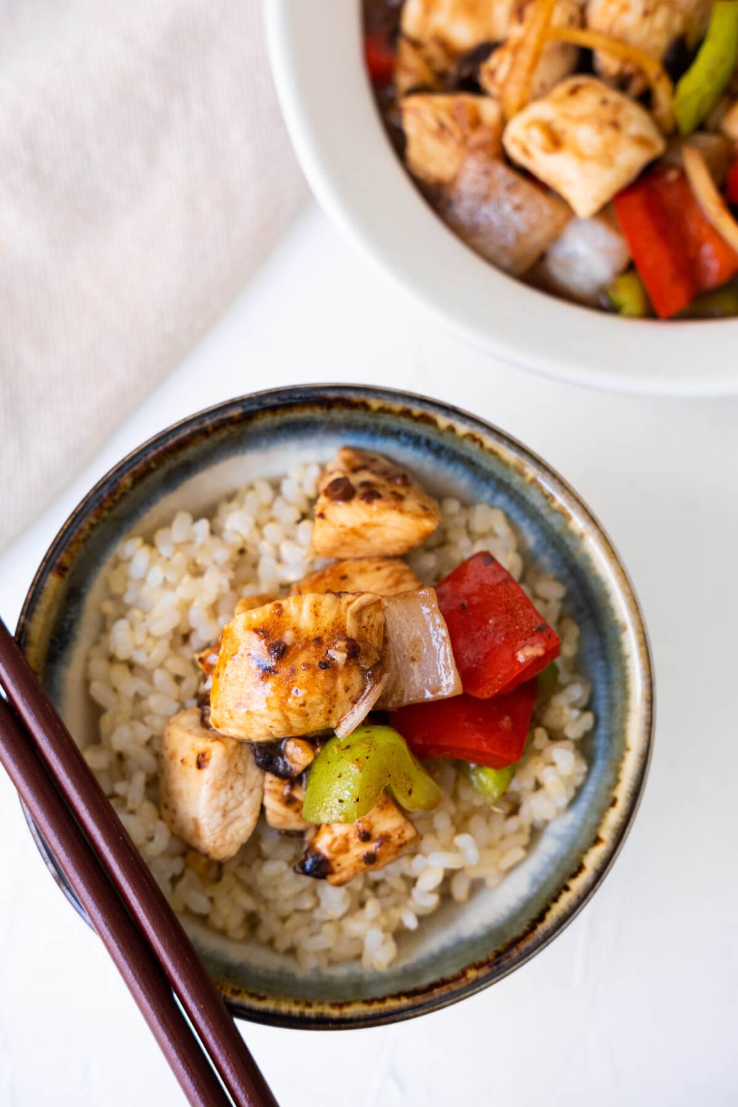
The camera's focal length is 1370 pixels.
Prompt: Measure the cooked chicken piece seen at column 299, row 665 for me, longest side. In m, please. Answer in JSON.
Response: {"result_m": 0.039}

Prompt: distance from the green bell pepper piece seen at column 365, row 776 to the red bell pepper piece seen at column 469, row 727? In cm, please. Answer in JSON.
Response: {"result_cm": 2.8}

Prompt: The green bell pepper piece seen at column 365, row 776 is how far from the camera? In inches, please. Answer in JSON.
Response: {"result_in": 10.7}

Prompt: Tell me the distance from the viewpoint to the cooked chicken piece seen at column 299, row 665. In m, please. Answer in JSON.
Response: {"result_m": 0.272}

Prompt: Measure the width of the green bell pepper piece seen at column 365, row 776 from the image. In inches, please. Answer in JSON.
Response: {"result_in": 0.9}

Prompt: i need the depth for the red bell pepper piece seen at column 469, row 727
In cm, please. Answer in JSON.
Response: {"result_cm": 28.8}

